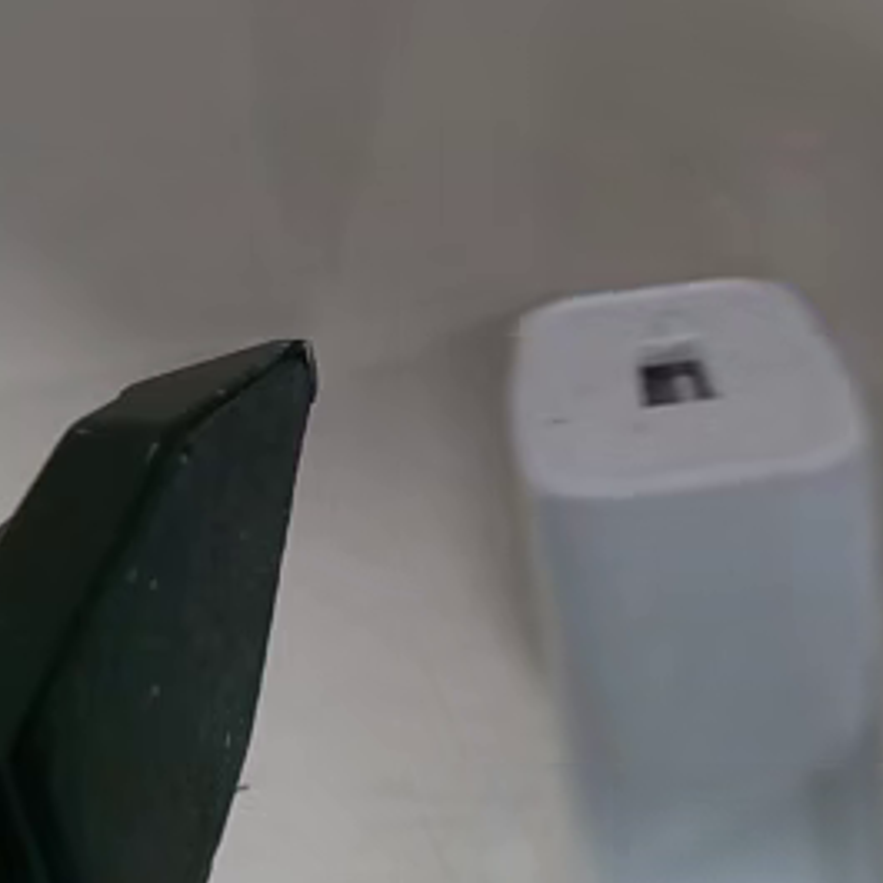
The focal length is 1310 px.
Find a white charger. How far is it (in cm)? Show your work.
Location: (701, 584)
Endpoints: (557, 699), (879, 645)
Span in the image = √((879 - 557)² + (699 - 645)²) = 326 px
Real span ≈ 2.3 cm
Distance from the camera = focal length · real span / span in the image = 1310 · 2.3 / 326 = 9.2 cm
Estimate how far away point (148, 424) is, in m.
0.076
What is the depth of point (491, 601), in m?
0.114
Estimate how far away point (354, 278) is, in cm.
10.7
